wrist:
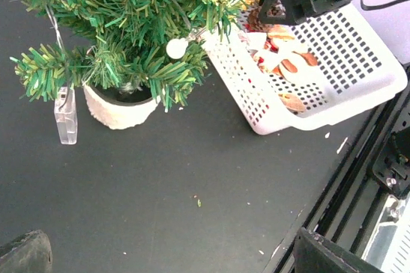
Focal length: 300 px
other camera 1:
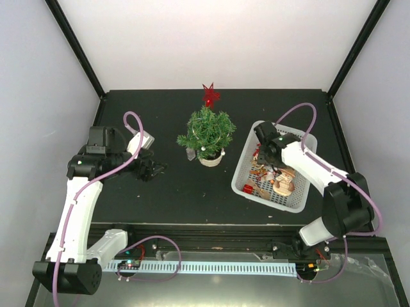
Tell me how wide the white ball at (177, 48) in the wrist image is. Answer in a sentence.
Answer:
The span of the white ball at (177, 48) in the wrist image from edge to edge is 0.6 inches.
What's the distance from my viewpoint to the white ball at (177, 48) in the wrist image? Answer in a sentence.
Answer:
Judging by eye, the white ball at (177, 48) in the wrist image is 9.1 inches from the camera.
